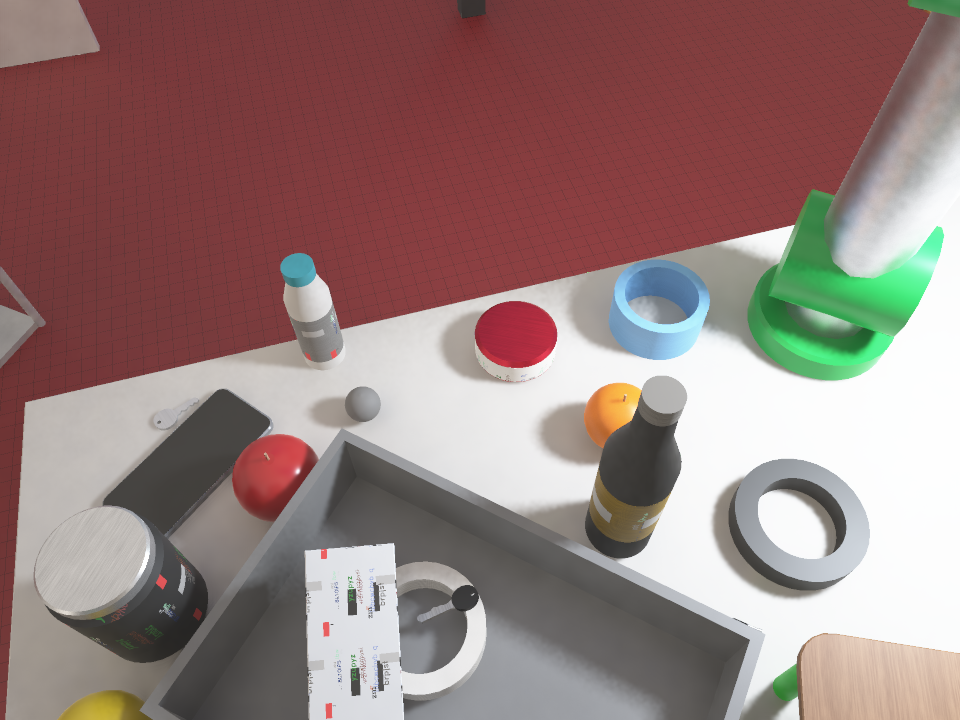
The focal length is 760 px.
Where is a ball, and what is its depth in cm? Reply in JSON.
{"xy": [362, 404], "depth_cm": 73.8}
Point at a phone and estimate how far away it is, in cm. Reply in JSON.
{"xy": [191, 461], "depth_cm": 73.4}
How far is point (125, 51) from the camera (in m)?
2.445
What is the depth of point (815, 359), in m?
0.759
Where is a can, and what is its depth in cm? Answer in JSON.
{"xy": [515, 341], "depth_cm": 77.4}
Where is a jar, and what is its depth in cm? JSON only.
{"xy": [121, 584], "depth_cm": 54.1}
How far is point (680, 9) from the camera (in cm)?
253.0
